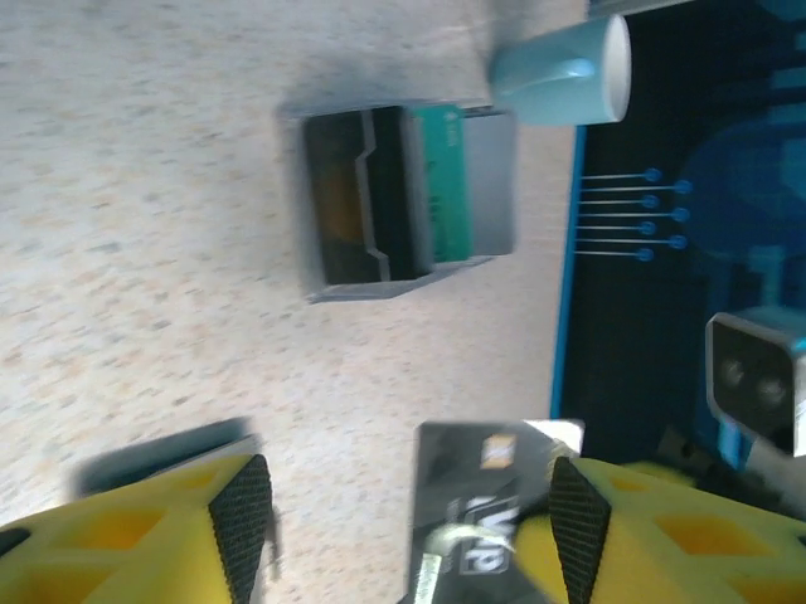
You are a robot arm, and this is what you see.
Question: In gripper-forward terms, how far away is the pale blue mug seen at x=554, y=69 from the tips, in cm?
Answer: 36.6cm

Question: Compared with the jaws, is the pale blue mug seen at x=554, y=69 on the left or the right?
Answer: right

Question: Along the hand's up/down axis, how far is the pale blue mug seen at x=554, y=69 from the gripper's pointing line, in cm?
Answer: up: 6.1cm

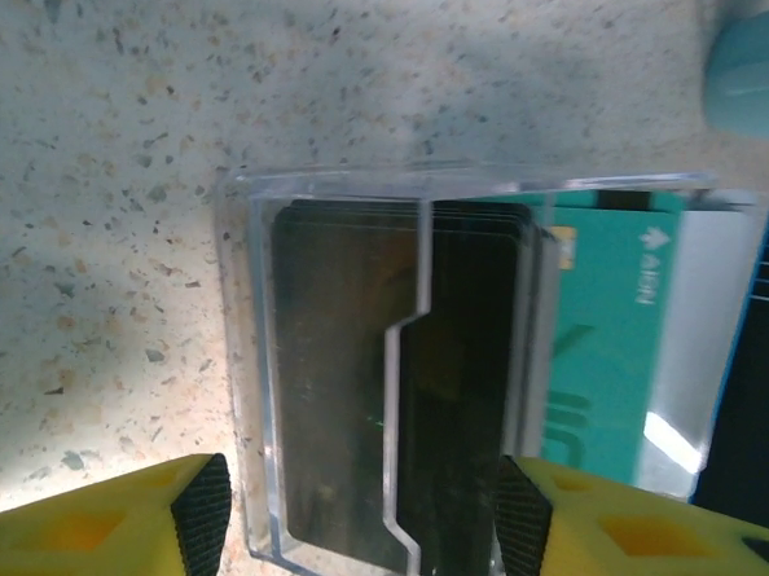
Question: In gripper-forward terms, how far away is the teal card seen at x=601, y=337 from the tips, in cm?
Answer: 4.4cm

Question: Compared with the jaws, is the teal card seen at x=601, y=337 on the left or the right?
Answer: right

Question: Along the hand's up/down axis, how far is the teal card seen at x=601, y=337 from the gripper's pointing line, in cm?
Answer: up: 0.4cm

